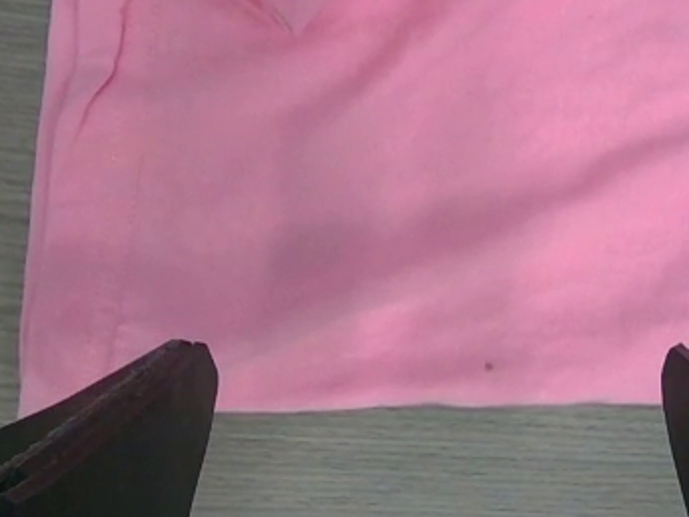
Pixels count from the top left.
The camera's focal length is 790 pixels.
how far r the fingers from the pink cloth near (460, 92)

The gap is 110 mm.

